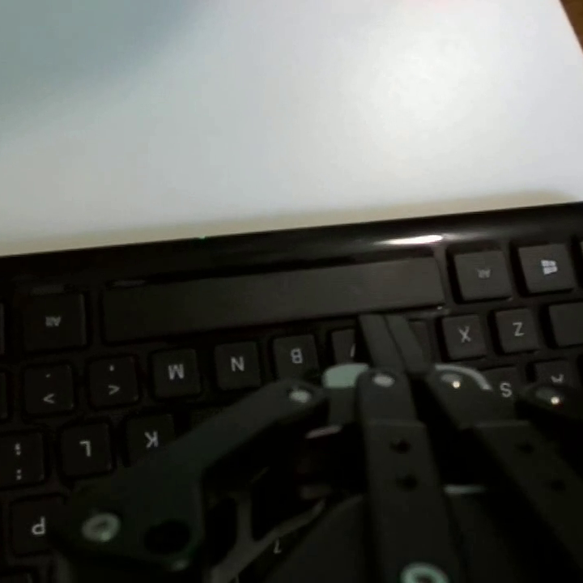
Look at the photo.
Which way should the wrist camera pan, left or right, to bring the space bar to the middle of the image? left
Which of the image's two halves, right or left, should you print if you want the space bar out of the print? right
